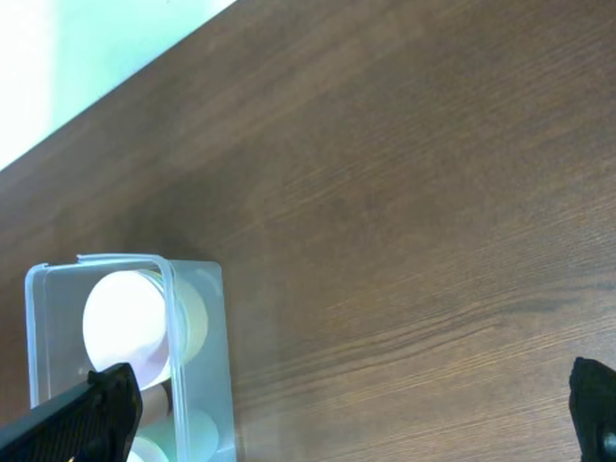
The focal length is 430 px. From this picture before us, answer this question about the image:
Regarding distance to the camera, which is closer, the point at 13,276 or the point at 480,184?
the point at 480,184

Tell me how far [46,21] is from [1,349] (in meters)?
0.452

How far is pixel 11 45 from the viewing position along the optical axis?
44.4cm

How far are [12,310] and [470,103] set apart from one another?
2.126 ft

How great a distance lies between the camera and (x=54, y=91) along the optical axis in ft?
1.723

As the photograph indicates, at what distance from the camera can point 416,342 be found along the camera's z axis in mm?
391

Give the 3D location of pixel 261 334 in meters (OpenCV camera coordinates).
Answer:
(-0.047, 0.109, 0.459)

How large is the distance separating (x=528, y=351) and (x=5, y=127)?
639 millimetres

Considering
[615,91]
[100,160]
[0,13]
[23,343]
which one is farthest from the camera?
[23,343]

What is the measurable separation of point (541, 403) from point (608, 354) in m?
0.068

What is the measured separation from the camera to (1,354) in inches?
24.85

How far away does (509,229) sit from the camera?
359mm

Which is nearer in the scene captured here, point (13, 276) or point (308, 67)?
point (308, 67)

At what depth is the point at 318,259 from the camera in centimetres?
43.4

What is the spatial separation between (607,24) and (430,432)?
1.262 ft

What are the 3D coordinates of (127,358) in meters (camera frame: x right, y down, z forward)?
(-0.182, 0.129, 0.450)

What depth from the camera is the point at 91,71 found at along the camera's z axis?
1.691 feet

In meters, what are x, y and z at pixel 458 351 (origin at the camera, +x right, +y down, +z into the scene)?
(0.136, 0.109, 0.375)

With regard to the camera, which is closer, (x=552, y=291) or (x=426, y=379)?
(x=552, y=291)

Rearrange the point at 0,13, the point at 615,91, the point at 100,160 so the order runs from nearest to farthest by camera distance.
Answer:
the point at 615,91 < the point at 0,13 < the point at 100,160

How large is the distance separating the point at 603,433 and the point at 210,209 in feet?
1.478

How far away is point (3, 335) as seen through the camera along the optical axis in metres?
0.631

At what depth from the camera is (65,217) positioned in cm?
58.6
